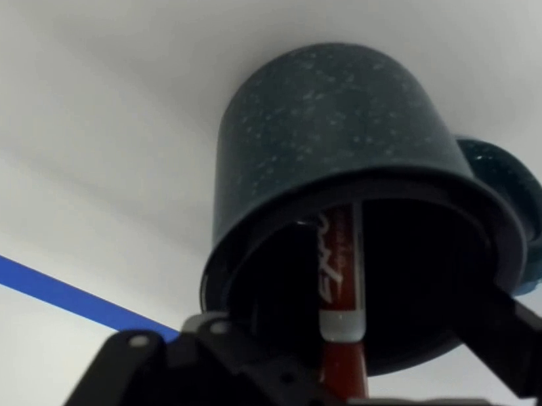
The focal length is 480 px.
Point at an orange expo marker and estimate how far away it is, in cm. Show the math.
Location: (342, 298)
Edges: (320, 303), (364, 302)
Span in pixels = √((364 − 320)² + (303 − 302)²) = 44 px
True span ≈ 1.4 cm
Depth = focal length × true span / span in pixels = 480 × 1.4 / 44 = 15.3 cm
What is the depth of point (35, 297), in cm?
28.6
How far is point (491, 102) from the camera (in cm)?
20.6
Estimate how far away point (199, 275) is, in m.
0.279
